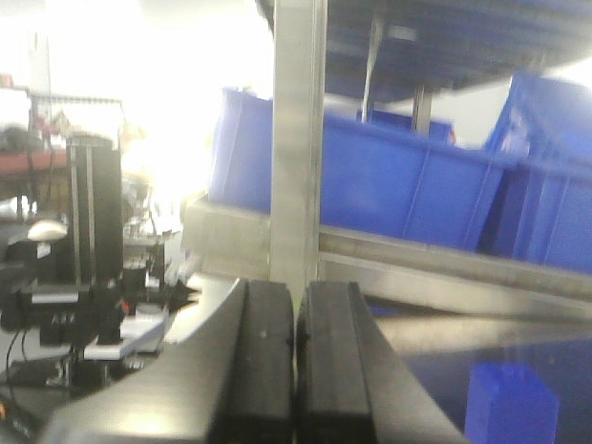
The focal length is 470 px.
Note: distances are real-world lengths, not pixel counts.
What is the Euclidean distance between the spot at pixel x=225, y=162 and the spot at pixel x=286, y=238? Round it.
16cm
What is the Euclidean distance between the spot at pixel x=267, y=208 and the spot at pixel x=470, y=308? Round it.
30cm
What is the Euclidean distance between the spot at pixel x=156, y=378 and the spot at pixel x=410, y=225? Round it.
69cm
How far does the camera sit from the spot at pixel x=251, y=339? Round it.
Its depth is about 9cm.
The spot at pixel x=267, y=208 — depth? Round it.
Close to 68cm.
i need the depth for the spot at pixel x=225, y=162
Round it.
The spot at pixel x=225, y=162 sits about 69cm away.
